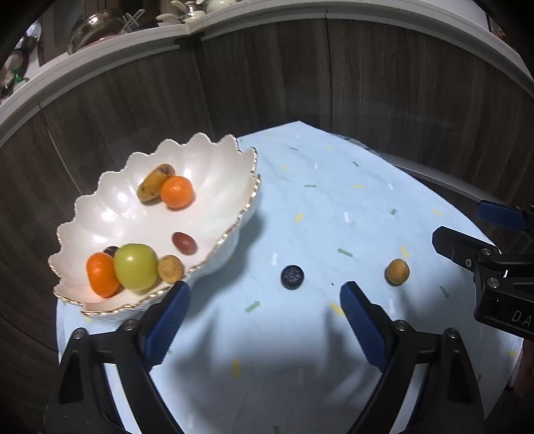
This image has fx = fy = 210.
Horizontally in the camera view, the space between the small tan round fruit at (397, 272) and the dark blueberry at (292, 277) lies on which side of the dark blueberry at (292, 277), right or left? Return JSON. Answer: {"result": "right"}
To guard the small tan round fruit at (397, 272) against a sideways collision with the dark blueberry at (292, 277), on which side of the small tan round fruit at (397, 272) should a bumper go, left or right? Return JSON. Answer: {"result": "left"}
